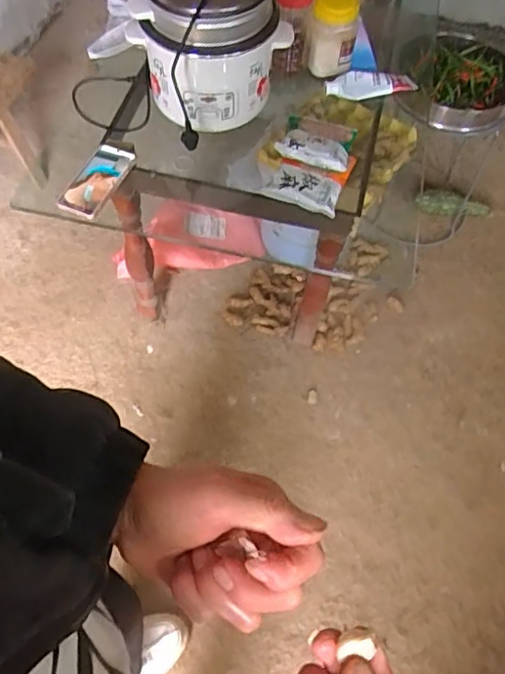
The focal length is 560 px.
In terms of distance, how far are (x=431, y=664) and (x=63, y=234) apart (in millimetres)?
1372

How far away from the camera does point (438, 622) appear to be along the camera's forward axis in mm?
1238

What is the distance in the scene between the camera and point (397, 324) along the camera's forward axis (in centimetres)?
157.9

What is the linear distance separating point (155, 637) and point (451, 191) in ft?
4.852

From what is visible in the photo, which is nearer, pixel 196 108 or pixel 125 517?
pixel 125 517

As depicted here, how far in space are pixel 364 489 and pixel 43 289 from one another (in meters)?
1.000

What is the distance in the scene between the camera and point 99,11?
200.2 cm

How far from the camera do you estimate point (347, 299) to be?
62.70 inches

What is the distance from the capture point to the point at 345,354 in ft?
4.951

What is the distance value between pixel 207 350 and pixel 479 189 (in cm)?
103.1

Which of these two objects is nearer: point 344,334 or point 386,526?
point 386,526

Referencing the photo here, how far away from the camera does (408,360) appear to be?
1.541 m

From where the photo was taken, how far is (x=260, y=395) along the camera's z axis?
150.7cm

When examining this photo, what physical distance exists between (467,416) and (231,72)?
3.371ft

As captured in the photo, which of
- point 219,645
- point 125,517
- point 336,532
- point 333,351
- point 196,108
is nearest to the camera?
point 125,517

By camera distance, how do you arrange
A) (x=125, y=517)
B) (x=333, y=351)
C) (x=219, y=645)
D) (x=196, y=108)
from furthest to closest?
(x=333, y=351), (x=219, y=645), (x=196, y=108), (x=125, y=517)

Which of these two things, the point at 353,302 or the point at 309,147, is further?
the point at 353,302

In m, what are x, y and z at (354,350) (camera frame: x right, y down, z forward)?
(0.270, 0.033, 1.514)

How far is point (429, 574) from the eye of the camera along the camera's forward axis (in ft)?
4.224

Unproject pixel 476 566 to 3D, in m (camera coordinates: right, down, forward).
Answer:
(0.488, 0.498, 1.286)

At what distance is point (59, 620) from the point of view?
26.5 cm

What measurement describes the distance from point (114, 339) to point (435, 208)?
1.046 metres

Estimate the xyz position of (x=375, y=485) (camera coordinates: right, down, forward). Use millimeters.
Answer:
(291, 351, 1375)
